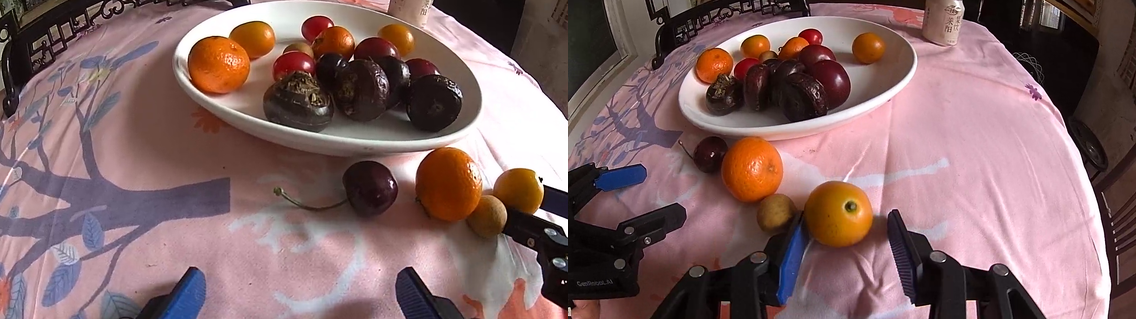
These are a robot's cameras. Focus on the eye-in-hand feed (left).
What's the grasp width for the dark cherry at pixel (x=371, y=188)? Answer in mm.
=> 26
what is distance of the small brown longan at pixel (x=486, y=215) to the camera
Answer in mm.
=> 132
For the log: distance between the dark cherry at pixel (x=371, y=188) and the small yellow-orange fruit at pixel (x=518, y=189)? Answer in mm.
=> 100
Estimate how far from the lens the dark cherry at pixel (x=371, y=188) is. Answer in mm.
=> 130
